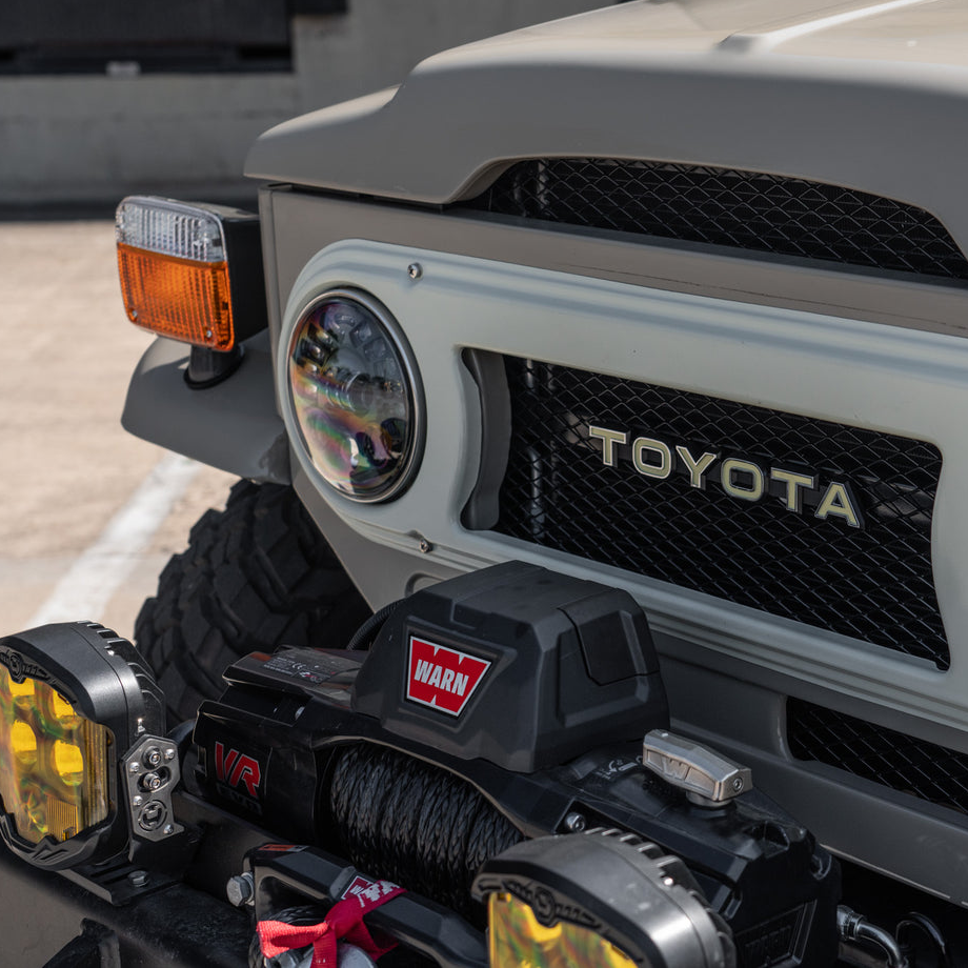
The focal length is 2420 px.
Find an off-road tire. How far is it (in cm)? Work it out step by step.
Pixel: (244, 595)
Edge pixels: (153, 667), (320, 533)
Size in the image = sqrt((320 - 153)^2 + (667 - 533)^2) = 214 px
Actual size ≈ 18.4 cm
Depth = focal length * actual size / size in the image = 2420 * 18.4 / 214 = 208.1 cm
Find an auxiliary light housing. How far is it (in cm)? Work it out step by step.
Pixel: (78, 745)
Edge pixels: (54, 623), (100, 861)
Size in the image = sqrt((100 - 54)^2 + (861 - 623)^2) = 242 px
Actual size ≈ 16.9 cm
Depth = focal length * actual size / size in the image = 2420 * 16.9 / 242 = 169.0 cm
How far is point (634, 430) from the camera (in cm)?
168.1
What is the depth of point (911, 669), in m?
1.538
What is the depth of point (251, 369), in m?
2.053
